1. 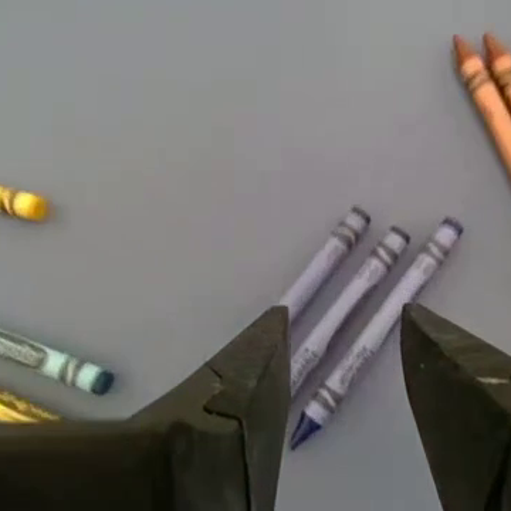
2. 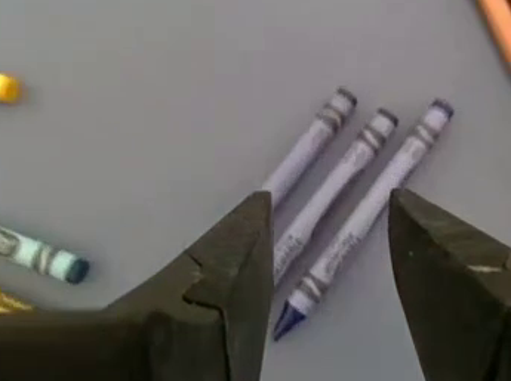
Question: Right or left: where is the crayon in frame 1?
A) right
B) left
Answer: B) left

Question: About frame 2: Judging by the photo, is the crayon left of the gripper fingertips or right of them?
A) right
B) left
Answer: B) left

